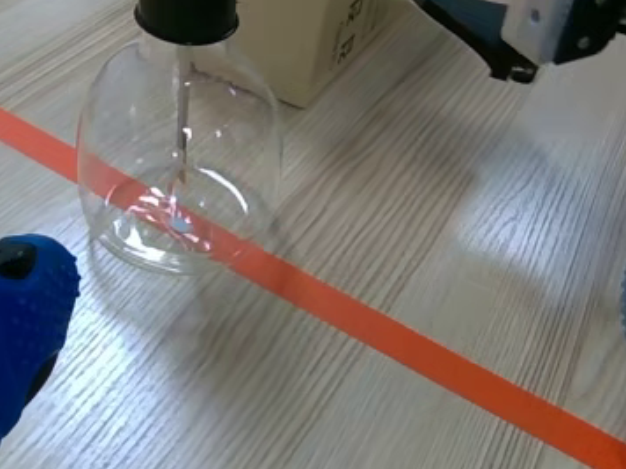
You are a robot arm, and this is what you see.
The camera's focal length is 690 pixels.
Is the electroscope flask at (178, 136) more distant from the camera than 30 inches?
No.
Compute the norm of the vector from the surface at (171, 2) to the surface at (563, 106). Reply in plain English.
Looks like 12.3 inches.
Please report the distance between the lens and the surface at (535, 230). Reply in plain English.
Roughly 15.2 inches.
